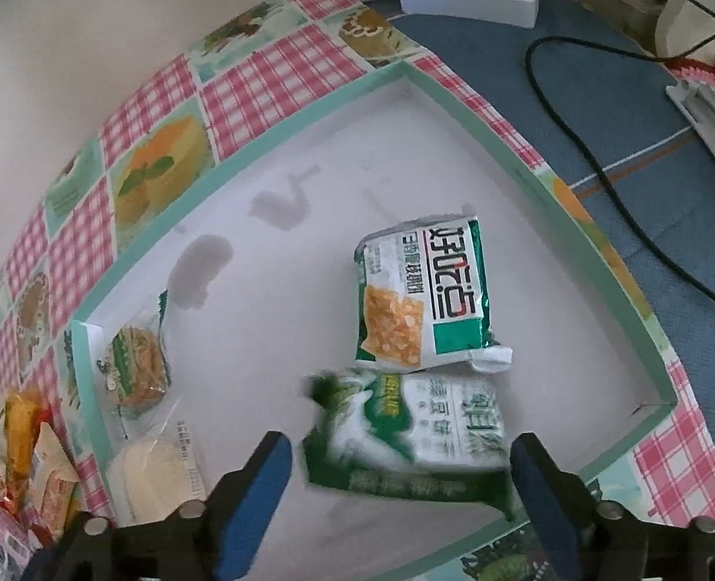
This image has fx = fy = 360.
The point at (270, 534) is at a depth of 6.2 inches.
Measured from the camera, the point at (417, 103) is 8.0 inches away.
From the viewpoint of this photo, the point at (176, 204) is 8.1 inches away.
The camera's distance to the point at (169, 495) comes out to 5.7 inches.
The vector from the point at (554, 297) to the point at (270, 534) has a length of 7.4 inches.
